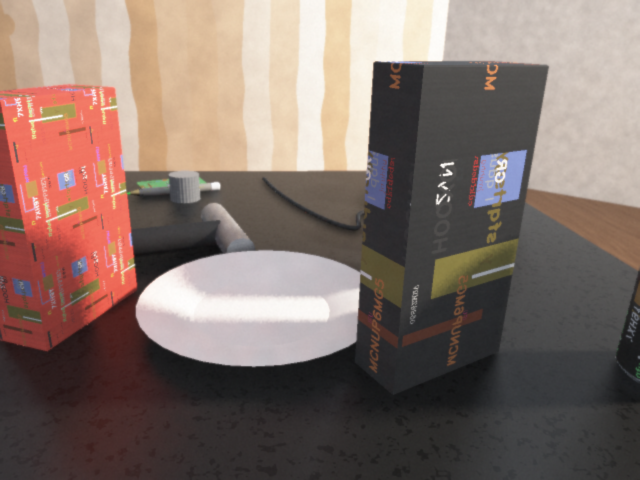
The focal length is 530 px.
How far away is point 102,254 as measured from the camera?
1.234 feet

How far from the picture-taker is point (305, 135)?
1.029m

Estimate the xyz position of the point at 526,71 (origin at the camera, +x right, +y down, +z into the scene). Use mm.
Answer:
(109, -89, 279)

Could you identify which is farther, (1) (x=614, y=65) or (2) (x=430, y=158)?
(1) (x=614, y=65)

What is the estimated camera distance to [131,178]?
29.23 inches

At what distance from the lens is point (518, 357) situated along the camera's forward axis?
0.348 metres

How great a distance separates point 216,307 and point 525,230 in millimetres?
365

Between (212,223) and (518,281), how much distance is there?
28.4cm

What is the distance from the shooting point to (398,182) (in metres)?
0.270

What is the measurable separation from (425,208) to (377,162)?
0.036 metres

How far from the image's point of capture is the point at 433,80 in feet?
0.809

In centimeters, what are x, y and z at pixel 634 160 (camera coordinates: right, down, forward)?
(180.9, -45.7, 302.7)

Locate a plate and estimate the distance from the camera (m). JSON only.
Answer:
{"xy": [253, 308], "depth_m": 0.392}

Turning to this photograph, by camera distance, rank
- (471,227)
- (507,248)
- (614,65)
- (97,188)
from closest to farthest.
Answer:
(471,227) < (507,248) < (97,188) < (614,65)

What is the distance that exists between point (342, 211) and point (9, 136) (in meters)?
0.393

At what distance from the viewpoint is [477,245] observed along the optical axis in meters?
0.304

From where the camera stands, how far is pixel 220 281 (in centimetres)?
42.7

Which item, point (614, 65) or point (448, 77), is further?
point (614, 65)

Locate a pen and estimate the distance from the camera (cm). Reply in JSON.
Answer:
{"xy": [167, 190], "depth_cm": 66.8}
